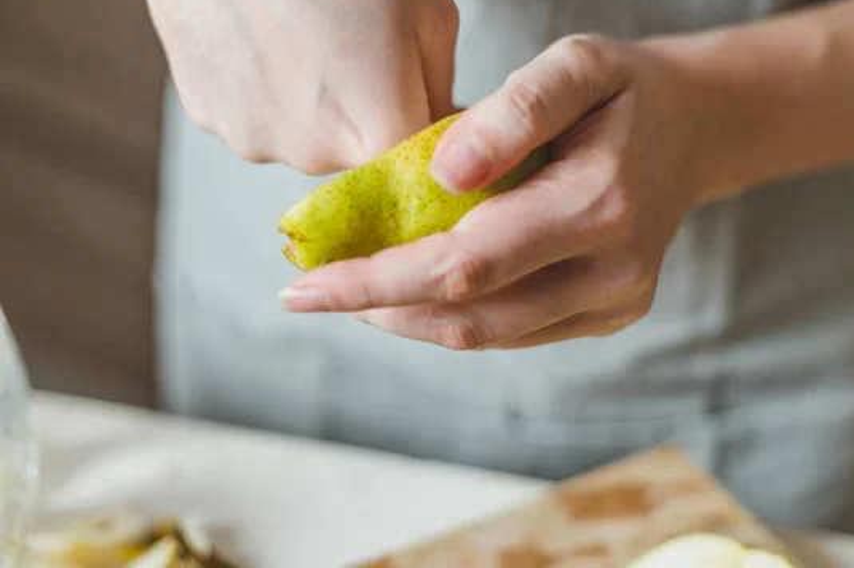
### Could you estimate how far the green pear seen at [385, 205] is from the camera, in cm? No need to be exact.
52

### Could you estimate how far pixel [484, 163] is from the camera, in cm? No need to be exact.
48

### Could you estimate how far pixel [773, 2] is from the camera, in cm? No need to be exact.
67

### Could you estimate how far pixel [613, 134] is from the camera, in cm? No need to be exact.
52

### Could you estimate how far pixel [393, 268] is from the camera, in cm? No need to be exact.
48

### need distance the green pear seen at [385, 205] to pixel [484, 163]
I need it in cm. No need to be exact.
5

